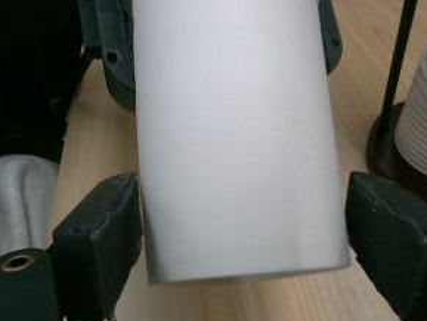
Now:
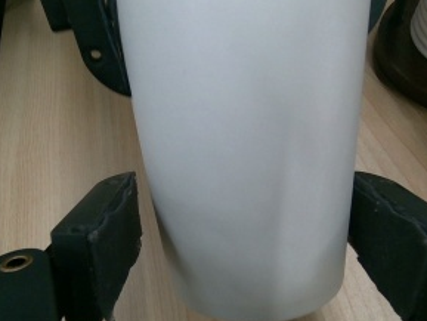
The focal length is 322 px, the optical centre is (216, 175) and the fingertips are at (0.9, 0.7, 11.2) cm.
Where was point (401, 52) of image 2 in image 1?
[386, 154]
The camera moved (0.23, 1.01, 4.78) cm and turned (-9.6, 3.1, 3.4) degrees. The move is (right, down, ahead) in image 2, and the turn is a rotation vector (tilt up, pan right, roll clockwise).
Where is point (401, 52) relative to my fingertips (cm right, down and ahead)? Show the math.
In image 1: (386, 154)
Lens distortion: small
Without the rotation = (386, 154) rotated by (9.6, -3.1, -3.4) degrees = (365, 90)
Disparity in y = 90 - 52 = 38 px
Pixels from centre = 90 - 175 = -85 px
Depth = (focal length × move down - pixels from centre × move ahead) / disparity = (322 × 1.01 - (-85) × 4.78) / 38 = (325.22 - (-406.3)) / 38 = 731.52 / 38 = 19.3 cm
Right of the camera = (x - centre x) × depth / focal length = (401 - 216) × 19.3 / 322 = 11.1 cm
Down from the camera = (y - centre y) × depth / focal length = (52 - 175) × 19.3 / 322 = -7.4 cm
Offset = (right, down, depth) - fingertips = (11.1, -7.4, 19.3) - (0.9, 0.7, 11.2) = (10.2, -8.1, 8.1) cm
Is that point where the fingertips would close? no
